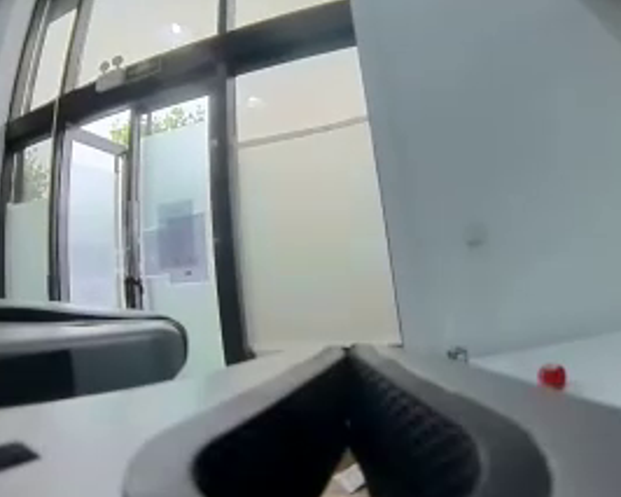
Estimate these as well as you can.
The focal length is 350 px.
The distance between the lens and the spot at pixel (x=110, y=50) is 2.47 m.
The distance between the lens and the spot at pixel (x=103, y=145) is 2.48 m.
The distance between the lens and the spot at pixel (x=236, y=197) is 2.09 m.
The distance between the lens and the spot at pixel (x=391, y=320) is 1.81 m.
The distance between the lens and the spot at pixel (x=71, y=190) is 2.58 m.
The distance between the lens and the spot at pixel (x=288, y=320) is 2.00 m.
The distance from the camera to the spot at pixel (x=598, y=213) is 1.21 m.
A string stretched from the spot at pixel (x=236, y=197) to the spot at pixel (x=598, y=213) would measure 1.89 m.
